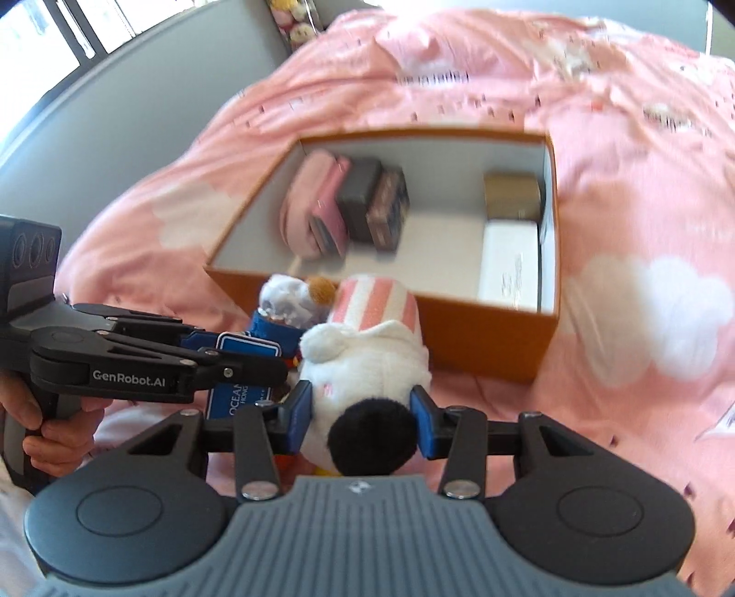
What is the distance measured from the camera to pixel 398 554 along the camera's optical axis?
0.042 meters

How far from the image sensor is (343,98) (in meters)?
0.537

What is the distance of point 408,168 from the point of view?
0.385m

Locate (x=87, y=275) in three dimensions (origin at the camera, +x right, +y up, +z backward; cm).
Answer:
(-33.1, 4.1, -31.7)

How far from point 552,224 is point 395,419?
212 millimetres

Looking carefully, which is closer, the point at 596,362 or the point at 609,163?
the point at 596,362

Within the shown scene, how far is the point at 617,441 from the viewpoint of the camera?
0.187 meters

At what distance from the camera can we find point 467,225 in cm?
38.5

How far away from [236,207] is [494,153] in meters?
0.315

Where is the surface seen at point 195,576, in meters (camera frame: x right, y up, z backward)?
(-0.024, -0.039, -0.034)

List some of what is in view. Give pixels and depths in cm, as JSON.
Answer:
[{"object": "bear", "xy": [279, 312], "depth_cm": 21.3}, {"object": "white plush toy", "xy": [367, 349], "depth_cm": 13.9}, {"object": "box", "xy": [487, 330], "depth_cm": 22.3}]

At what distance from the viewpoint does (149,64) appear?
41.79 inches

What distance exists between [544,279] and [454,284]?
0.323 feet

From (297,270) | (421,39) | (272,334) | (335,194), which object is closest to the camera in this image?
(272,334)

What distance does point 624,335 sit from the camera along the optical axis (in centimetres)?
20.9

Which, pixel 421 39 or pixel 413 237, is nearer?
pixel 413 237

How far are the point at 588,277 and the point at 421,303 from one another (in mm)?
158

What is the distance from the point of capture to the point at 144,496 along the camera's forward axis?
48 millimetres
